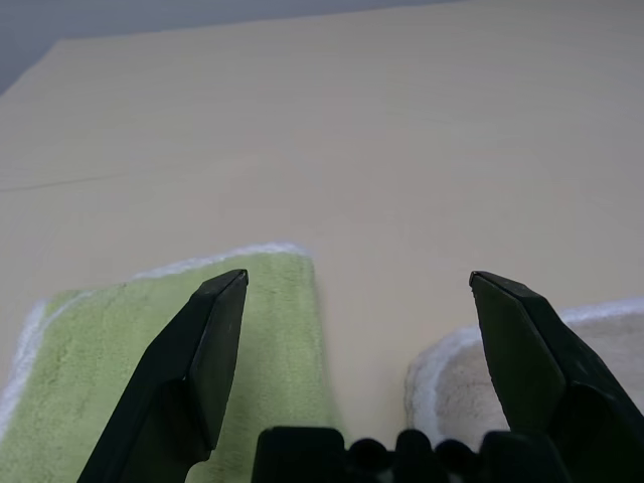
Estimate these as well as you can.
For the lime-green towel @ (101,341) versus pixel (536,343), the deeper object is the lime-green towel @ (101,341).
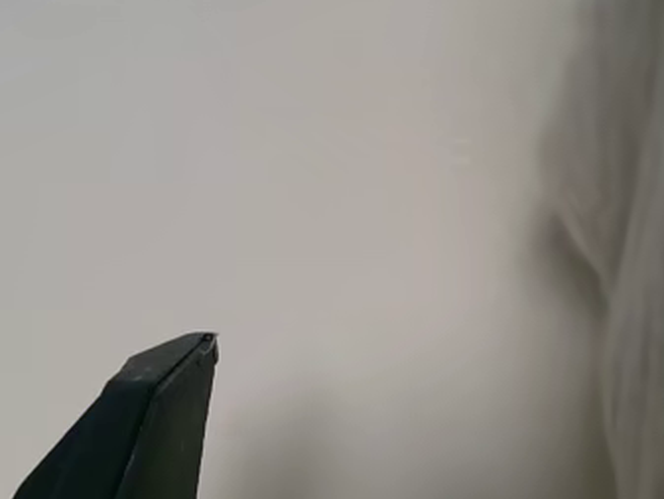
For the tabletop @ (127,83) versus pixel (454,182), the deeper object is the tabletop @ (127,83).
